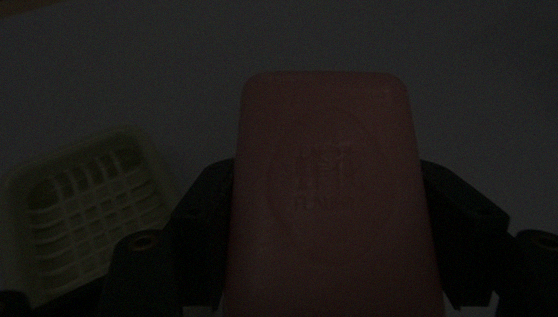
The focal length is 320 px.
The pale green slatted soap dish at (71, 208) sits 18.9 cm from the camera.
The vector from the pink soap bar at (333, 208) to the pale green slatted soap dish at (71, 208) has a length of 17.8 cm.
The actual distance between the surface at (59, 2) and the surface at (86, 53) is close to 9.1 cm.
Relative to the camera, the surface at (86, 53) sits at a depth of 28.3 cm.
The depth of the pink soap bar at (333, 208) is 7.3 cm.
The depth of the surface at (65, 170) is 19.5 cm.
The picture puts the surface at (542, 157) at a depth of 22.7 cm.
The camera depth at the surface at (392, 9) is 32.2 cm.
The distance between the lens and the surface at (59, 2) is 32.5 cm.
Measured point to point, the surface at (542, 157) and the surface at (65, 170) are 32.4 cm apart.
